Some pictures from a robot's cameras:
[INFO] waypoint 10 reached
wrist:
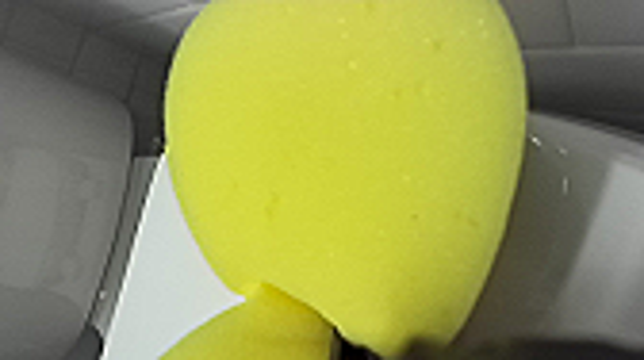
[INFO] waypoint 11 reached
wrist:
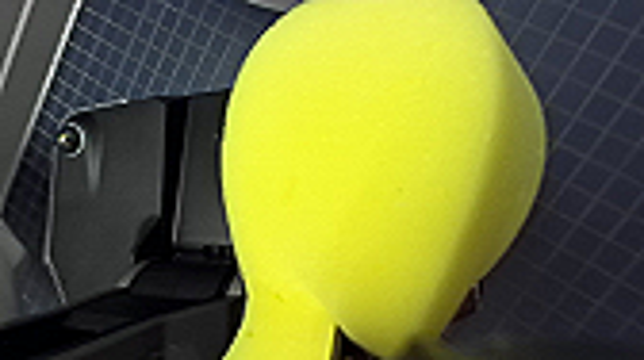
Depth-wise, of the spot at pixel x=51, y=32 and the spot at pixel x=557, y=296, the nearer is the spot at pixel x=557, y=296.
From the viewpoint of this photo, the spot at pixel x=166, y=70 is 83.6 centimeters away.
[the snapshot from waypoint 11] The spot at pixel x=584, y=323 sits 60.4 centimeters from the camera.
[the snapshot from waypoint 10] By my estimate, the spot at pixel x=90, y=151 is 39.2 centimeters from the camera.
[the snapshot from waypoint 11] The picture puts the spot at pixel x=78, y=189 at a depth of 54.6 centimeters.
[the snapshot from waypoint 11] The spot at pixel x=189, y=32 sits 81.3 centimeters from the camera.
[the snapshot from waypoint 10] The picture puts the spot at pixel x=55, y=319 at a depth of 39.1 centimeters.
